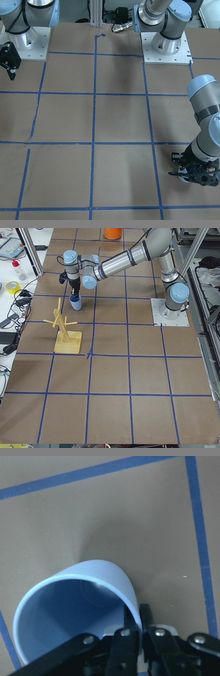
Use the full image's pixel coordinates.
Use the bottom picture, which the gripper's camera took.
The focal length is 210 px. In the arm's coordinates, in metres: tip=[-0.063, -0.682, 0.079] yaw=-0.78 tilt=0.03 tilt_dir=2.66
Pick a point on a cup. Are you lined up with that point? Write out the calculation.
Cup: pixel (72, 612)
Going straight down, the gripper lands at: (137, 617)
Offset right in the image: about -0.061 m
Offset up in the image: about -0.015 m (measured in the arm's xy plane; from this camera angle, the point appears above the landing spot)
Image right, in the arm's axes = (cos(yaw), sin(yaw)) = (cos(-0.78), sin(-0.78)) = (0.711, -0.703)
Image up, in the arm's axes = (-sin(yaw), cos(yaw)) = (0.703, 0.711)
Move = offset right * image right + offset up * image up = -0.061 * (0.711, -0.703) + (-0.015) * (0.703, 0.711) = (-0.054, 0.032) m
New position = tip + move = (-0.063, -0.682) + (-0.054, 0.032) = (-0.117, -0.650) m
Distance to move = sqrt((-0.054)^2 + 0.032^2) = 0.063 m
Lined up (within 0.02 m)? 0.063 >= 0.02, so no
